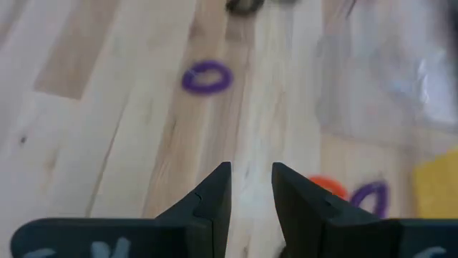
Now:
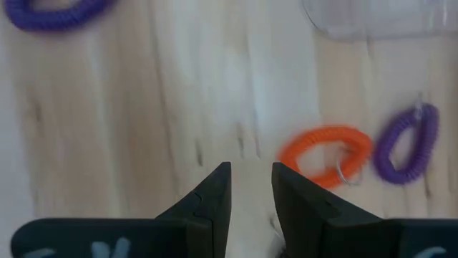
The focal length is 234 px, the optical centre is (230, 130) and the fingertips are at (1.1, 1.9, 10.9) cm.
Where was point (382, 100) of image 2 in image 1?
[356, 171]
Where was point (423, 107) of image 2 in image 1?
[382, 182]
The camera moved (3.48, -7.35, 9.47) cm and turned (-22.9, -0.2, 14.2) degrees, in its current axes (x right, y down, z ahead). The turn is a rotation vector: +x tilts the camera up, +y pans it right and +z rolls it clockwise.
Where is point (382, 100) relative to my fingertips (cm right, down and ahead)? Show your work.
Match in image 1: (356, 171)
Lens distortion: small
With the camera's turn undone = (356, 171) rotated by (22.9, 0.2, -14.2) degrees = (356, 43)
Shift in y = 43 - 100 = -57 px
Pixels from centre = 43 - 130 = -87 px
Depth = (focal length · move down - pixels from centre · move ahead) / shift = (234 · (-7.35) - (-87) · 9.47) / (-57) = (-1719.9 - (-823.89)) / (-57) = -896.01 / (-57) = 15.7 cm
Right of the camera ≈ 10.4 cm
Down from the camera ≈ -2.0 cm
Offset = (right, down, depth) - fingertips = (10.4, -2.0, 15.7) - (1.1, 1.9, 10.9) = (9.3, -3.9, 4.8) cm
Is that point where the fingertips would close? no
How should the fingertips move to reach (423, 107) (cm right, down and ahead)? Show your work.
Match in image 1: (382, 182)
Lens distortion: small
With the camera's turn undone = (382, 182) rotated by (22.9, 0.2, -14.2) degrees = (383, 48)
Shift in y = 48 - 107 = -59 px
Pixels from centre = 48 - 130 = -82 px
Depth = (focal length · move down - pixels from centre · move ahead) / shift = (234 · (-7.35) - (-82) · 9.47) / (-59) = (-1719.9 - (-776.54)) / (-59) = -943.36 / (-59) = 16.0 cm
Right of the camera ≈ 13.4 cm
Down from the camera ≈ -1.6 cm
Offset = (right, down, depth) - fingertips = (13.4, -1.6, 16.0) - (1.1, 1.9, 10.9) = (12.3, -3.5, 5.1) cm
Is that point where the fingertips would close? no
